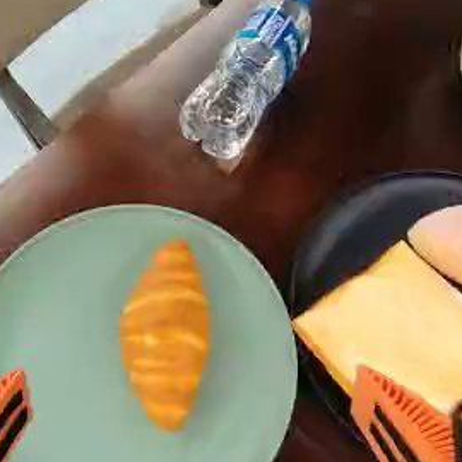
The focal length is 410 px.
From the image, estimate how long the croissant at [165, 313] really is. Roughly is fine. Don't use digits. One hundred thirty-nine millimetres
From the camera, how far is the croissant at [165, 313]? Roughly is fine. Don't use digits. Two hundred ninety-four millimetres
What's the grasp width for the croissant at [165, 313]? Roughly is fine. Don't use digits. Sixty-four millimetres
